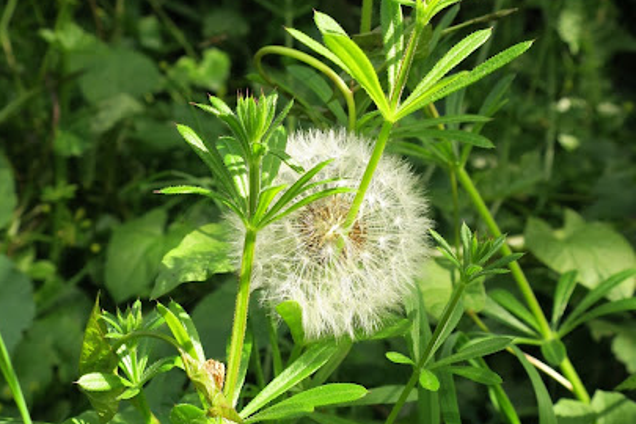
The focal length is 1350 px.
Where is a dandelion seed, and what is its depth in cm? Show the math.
Pixel: (336, 252)
Edge pixels: (319, 336), (366, 138)
Span in the image = √((366 − 319)² + (336 − 138)²) = 204 px
Actual span ≈ 4.5 cm
Depth = focal length × actual span / span in the image = 1350 × 4.5 / 204 = 29.8 cm
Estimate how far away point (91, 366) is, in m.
0.273
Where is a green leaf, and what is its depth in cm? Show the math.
Pixel: (464, 79)
Edge pixels: (396, 115), (533, 41)
Span in the image = √((533 − 396)² + (115 − 41)²) = 156 px
Actual span ≈ 3.1 cm
Depth = focal length × actual span / span in the image = 1350 × 3.1 / 156 = 26.8 cm
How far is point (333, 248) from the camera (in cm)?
29.0
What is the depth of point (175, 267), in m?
0.311
